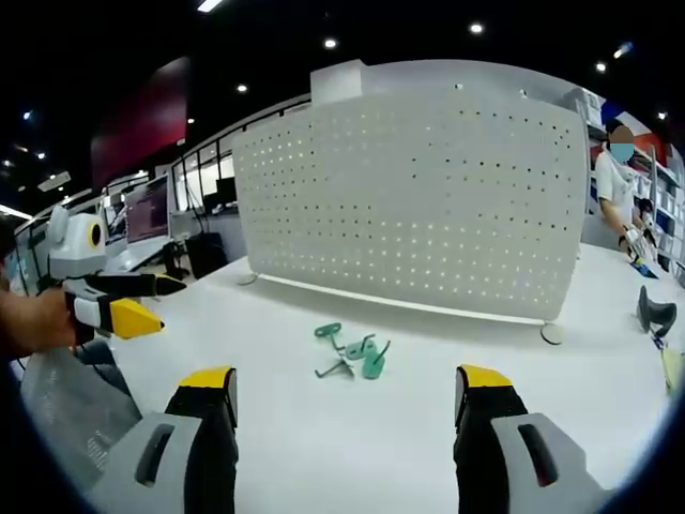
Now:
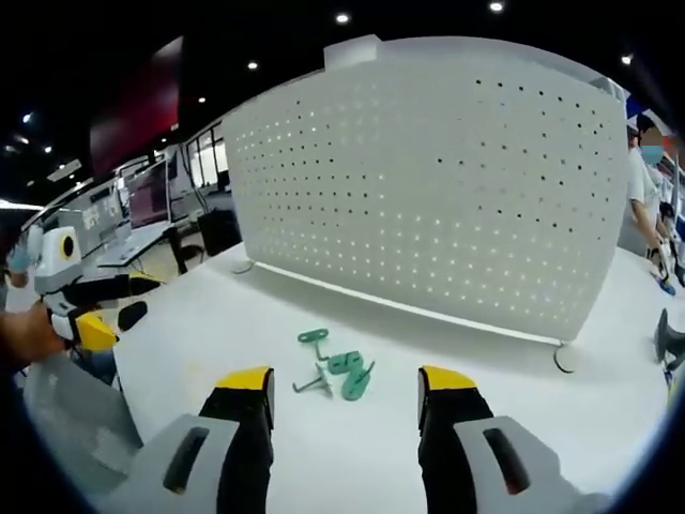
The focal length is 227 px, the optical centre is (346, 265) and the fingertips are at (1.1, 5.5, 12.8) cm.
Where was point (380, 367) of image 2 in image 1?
[392, 351]
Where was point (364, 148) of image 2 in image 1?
[365, 168]
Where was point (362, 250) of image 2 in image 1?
[365, 255]
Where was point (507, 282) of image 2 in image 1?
[491, 272]
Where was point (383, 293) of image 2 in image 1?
[385, 293]
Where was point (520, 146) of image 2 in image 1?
[495, 161]
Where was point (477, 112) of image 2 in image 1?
[460, 136]
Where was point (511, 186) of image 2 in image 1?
[489, 194]
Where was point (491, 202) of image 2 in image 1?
[473, 208]
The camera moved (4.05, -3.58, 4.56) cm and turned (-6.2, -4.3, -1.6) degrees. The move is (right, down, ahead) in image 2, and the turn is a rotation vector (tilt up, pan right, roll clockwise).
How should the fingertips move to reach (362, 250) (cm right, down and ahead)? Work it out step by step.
Same point in image 1: (365, 255)
Lens distortion: small
Without the rotation = (365, 255) rotated by (6.2, 4.3, 1.6) degrees = (383, 231)
Parallax in x = 383 - 362 = 21 px
Pixels from centre = 383 - 346 = 37 px
Depth = (focal length * move right - pixels from centre * move ahead) / parallax = (227 * 4.05 - 37 * 4.56) / 21 = (919.35 - 168.72) / 21 = 750.63 / 21 = 35.7 cm
Right of the camera = (x - centre x) * depth / focal length = (362 - 346) * 35.7 / 227 = 2.5 cm
Down from the camera = (y - centre y) * depth / focal length = (250 - 265) * 35.7 / 227 = -2.4 cm
Offset = (right, down, depth) - fingertips = (2.5, -2.4, 35.7) - (1.1, 5.5, 12.8) = (1.4, -7.9, 22.9) cm
Between the fingers? no
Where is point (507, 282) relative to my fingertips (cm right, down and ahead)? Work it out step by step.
Same point in image 1: (491, 272)
Lens distortion: large, but it mostly cancels out here
Without the rotation = (491, 272) rotated by (6.2, 4.3, 1.6) degrees = (517, 252)
Parallax in y = 252 - 282 = -30 px
Pixels from centre = 252 - 265 = -13 px
Depth = (focal length * move down - pixels from centre * move ahead) / parallax = (227 * (-3.58) - (-13) * 4.56) / (-30) = (-812.66 - (-59.28)) / (-30) = -753.38 / (-30) = 25.1 cm
Right of the camera ~ 22.0 cm
Down from the camera ~ 2.3 cm
Offset = (right, down, depth) - fingertips = (22.0, 2.3, 25.1) - (1.1, 5.5, 12.8) = (20.9, -3.2, 12.3) cm
Between the fingers? no
